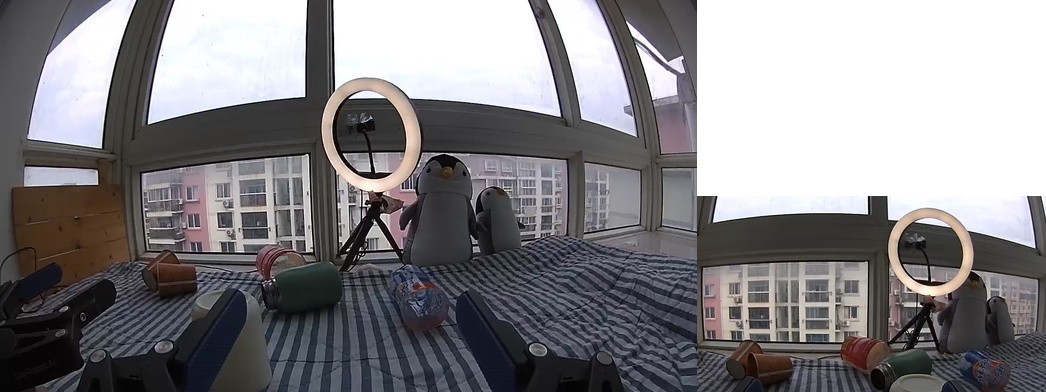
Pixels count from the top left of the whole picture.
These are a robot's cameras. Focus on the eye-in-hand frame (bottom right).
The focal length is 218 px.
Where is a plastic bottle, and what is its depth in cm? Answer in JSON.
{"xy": [985, 372], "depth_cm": 36.2}
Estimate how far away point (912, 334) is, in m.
0.63
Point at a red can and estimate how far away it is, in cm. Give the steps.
Pixel: (864, 353)
Edge pixels: (856, 368), (871, 338)
Span in pixels = √((871 − 856)² + (368 − 338)²) = 34 px
Actual span ≈ 7.6 cm
Depth = focal length × actual span / span in pixels = 218 × 7.6 / 34 = 48.7 cm
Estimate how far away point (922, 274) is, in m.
0.69
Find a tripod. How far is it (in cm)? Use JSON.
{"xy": [920, 320], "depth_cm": 63.9}
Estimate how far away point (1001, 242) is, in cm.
74.6
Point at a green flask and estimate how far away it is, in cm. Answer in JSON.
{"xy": [902, 368], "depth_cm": 39.8}
